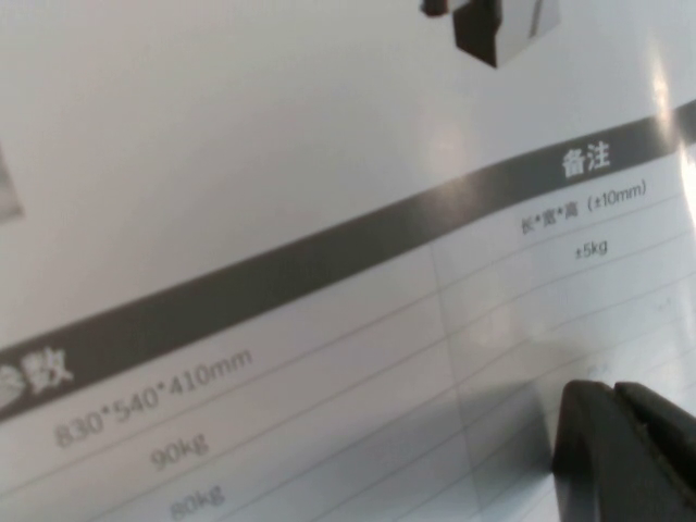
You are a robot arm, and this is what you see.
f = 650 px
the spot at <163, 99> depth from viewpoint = 8 centimetres
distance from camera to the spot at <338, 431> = 10 centimetres
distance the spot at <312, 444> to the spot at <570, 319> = 5 centimetres
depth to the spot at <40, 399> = 8 centimetres
